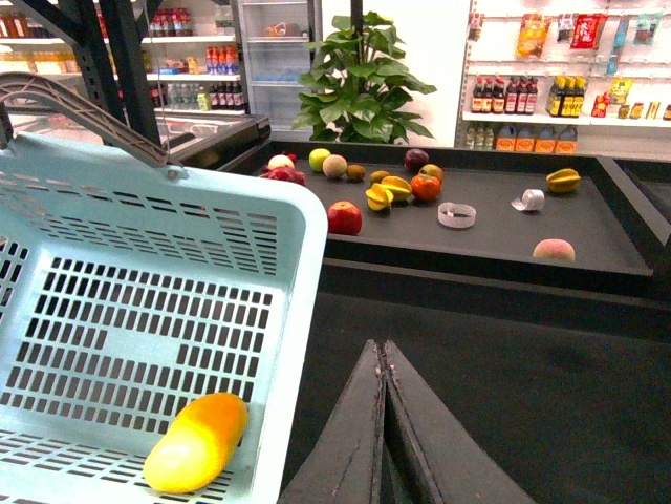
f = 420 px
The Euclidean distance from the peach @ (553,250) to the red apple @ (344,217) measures 47 centimetres.
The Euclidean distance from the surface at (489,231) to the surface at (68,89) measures 96 centimetres.
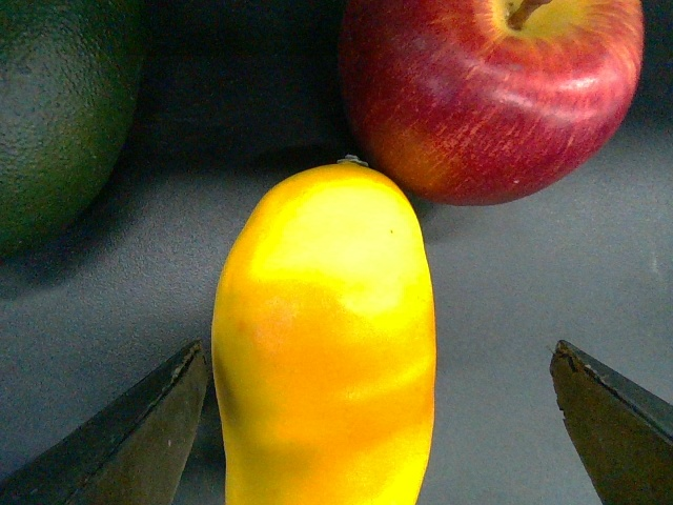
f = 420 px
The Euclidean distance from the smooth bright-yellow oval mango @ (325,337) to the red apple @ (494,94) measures 6 centimetres.
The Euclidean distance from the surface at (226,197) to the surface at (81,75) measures 5 centimetres.
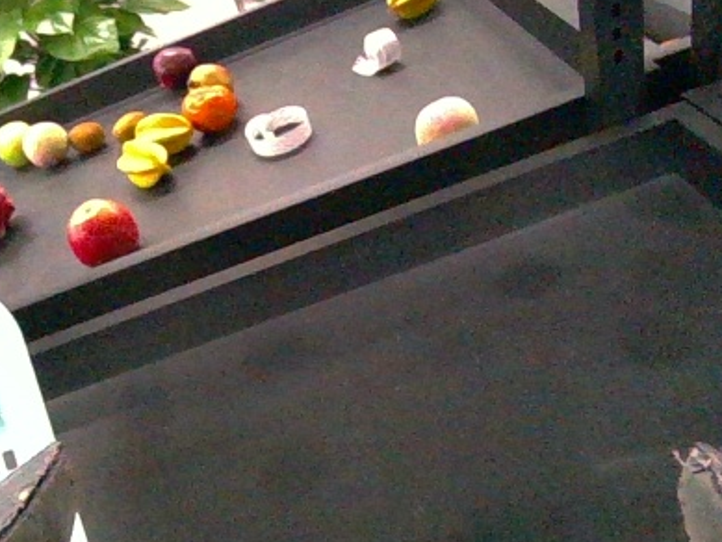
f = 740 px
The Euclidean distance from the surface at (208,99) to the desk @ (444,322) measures 63 centimetres.
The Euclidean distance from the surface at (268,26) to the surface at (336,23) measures 13 centimetres.
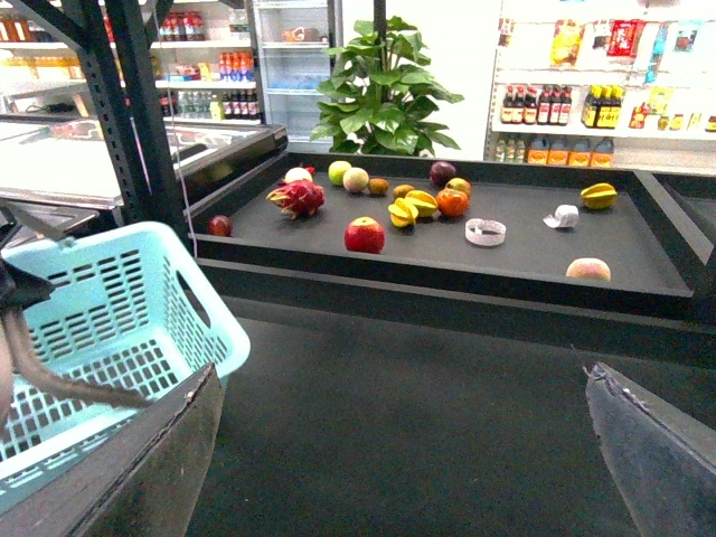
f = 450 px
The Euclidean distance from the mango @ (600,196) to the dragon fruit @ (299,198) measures 83 centimetres.
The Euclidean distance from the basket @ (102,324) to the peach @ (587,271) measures 86 centimetres.
